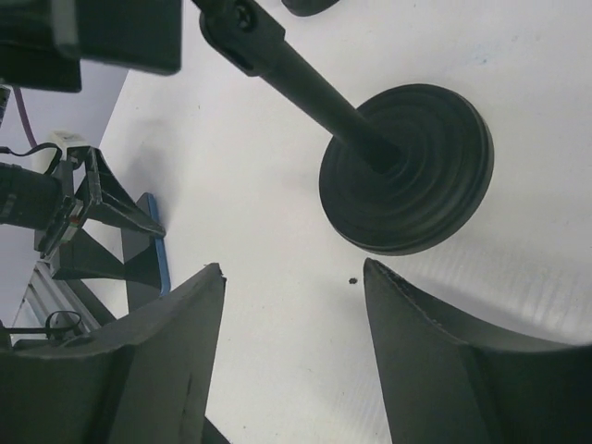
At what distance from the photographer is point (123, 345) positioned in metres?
0.07

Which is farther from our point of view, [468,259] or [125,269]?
[125,269]

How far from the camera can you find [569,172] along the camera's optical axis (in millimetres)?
175

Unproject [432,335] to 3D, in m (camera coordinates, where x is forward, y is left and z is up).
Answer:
(0.076, -0.029, -0.023)

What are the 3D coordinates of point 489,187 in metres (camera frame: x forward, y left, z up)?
(0.198, -0.106, 0.022)

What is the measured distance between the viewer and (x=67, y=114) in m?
0.66

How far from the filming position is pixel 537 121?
0.19 meters

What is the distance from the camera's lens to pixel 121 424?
2.60 inches

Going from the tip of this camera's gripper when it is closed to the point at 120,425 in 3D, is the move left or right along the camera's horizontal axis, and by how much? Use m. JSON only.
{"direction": "left", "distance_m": 0.031}

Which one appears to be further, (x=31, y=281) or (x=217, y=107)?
(x=31, y=281)

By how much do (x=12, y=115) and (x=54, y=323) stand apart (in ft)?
1.19

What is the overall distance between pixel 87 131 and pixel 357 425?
28.04 inches

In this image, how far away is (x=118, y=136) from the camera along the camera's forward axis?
58.3 cm

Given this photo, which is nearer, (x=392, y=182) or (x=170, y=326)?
(x=170, y=326)

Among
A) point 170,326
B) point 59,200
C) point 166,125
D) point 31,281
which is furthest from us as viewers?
point 31,281

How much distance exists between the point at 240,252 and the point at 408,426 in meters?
0.23

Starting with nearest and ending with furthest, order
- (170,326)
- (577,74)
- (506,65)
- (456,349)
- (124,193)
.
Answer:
(456,349)
(170,326)
(577,74)
(506,65)
(124,193)

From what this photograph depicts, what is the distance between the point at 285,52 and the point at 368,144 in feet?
0.25

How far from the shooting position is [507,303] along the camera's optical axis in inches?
6.96

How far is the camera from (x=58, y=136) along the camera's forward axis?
0.41 m

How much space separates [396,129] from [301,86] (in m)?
0.09

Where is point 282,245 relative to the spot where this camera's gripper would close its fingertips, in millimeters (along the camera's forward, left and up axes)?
(135, 10, 3)

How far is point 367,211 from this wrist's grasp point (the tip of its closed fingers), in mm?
92

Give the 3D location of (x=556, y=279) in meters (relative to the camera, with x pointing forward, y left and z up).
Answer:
(0.167, -0.121, -0.025)

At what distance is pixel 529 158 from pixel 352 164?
0.329ft

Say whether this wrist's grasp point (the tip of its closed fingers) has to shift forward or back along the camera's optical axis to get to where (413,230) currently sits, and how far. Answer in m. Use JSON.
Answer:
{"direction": "forward", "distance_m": 0.056}

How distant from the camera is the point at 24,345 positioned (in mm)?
413
